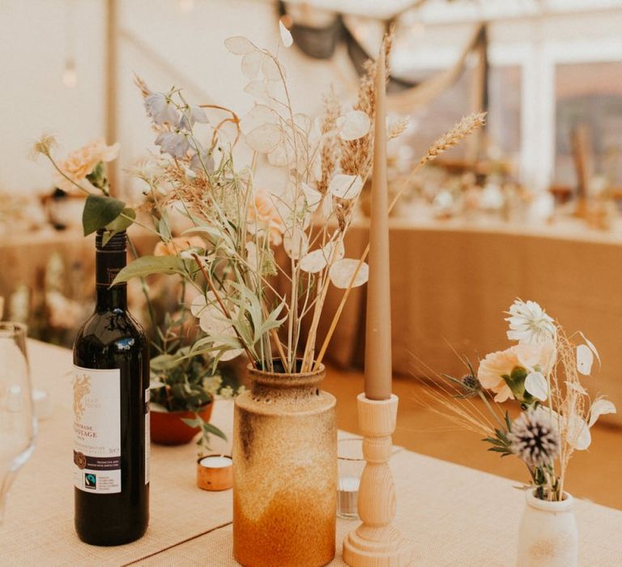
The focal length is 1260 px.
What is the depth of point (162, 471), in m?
1.407
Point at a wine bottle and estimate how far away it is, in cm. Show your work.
Position in the image: (112, 413)
Opposite edges: (112, 238), (112, 544)
Size in the image = 544 - 238 = 306 px
True size ≈ 27.9 cm
Distance from the camera = focal length * true size / size in the image = 1260 * 27.9 / 306 = 114.9 cm
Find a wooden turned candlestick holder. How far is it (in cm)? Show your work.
Position in the image: (377, 492)
Opposite edges: (376, 565), (377, 400)
Size in the image = sqrt((377 - 376)^2 + (565 - 400)^2) = 165 px
True size ≈ 14.8 cm
Distance from the camera = focal length * true size / size in the image = 1260 * 14.8 / 165 = 113.0 cm
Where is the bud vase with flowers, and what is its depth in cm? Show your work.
Position in the image: (535, 421)
Opposite edges: (516, 300), (552, 564)
Size in the image = sqrt((552 - 516)^2 + (564 - 300)^2) = 266 px
True size ≈ 23.3 cm
Distance from the camera = focal length * true size / size in the image = 1260 * 23.3 / 266 = 110.4 cm
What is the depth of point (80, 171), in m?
1.229
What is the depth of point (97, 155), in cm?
123.5
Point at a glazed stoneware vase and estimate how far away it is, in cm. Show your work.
Position in the image: (283, 471)
Opposite edges: (283, 565), (285, 374)
Size in the image = sqrt((285 - 283)^2 + (565 - 374)^2) = 191 px
True size ≈ 16.8 cm
Distance from the camera = focal length * true size / size in the image = 1260 * 16.8 / 191 = 110.8 cm
